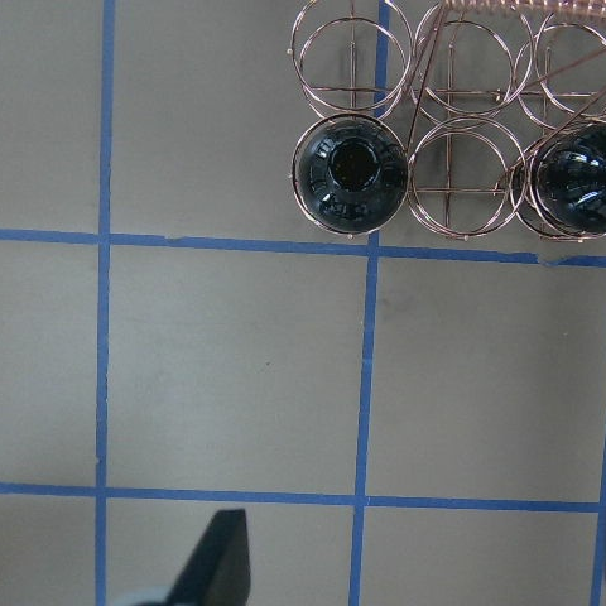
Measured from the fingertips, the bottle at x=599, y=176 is 267 mm away.
